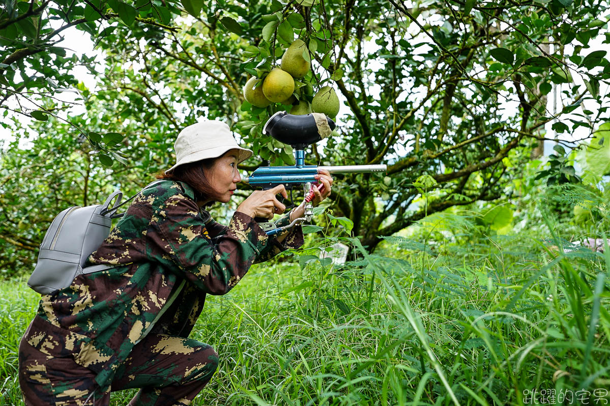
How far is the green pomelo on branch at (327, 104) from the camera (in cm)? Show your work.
Endpoints: (327, 85), (317, 112)
Real size ≈ 11.8 cm
Size in the image = √((327 − 317)² + (112 − 85)²) = 29 px
Focal length ≈ 470 px
Depth = focal length × real size / size in the image = 470 × 11.8 / 29 = 191.2 cm
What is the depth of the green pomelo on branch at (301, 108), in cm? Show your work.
Endpoints: (289, 111), (310, 107)
Real size ≈ 9.2 cm
Size in the image = √((310 − 289)² + (111 − 107)²) = 21 px
Depth = focal length × real size / size in the image = 470 × 9.2 / 21 = 205.9 cm
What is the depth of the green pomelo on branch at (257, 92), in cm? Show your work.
Endpoints: (252, 76), (265, 107)
Real size ≈ 13.8 cm
Size in the image = √((265 − 252)² + (107 − 76)²) = 34 px
Depth = focal length × real size / size in the image = 470 × 13.8 / 34 = 190.8 cm
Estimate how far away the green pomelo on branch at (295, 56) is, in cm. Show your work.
Endpoints: (298, 39), (298, 78)
Real size ≈ 14.9 cm
Size in the image = 78 − 39 = 39 px
Depth = focal length × real size / size in the image = 470 × 14.9 / 39 = 179.6 cm
